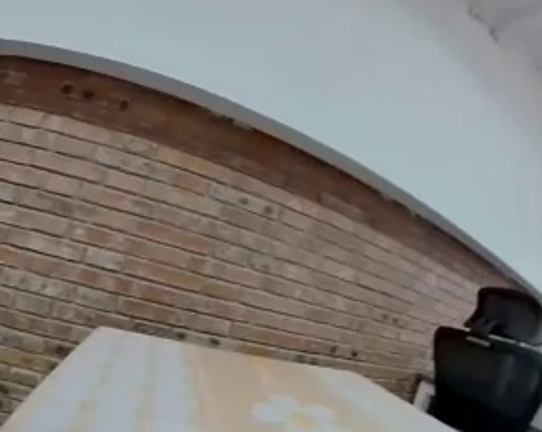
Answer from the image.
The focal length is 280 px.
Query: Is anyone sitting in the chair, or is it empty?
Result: It's empty.
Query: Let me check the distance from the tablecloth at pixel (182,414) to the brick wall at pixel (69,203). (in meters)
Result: 0.730
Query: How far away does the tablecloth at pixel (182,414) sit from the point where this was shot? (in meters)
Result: 0.326
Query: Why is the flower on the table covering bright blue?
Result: It isn't blue; it's white.
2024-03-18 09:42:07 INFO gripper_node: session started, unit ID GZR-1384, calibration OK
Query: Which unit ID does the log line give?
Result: The log line gives the unit ID as GZR-1384.
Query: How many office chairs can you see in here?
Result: Just one.
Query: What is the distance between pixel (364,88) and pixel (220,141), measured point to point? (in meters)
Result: 0.536
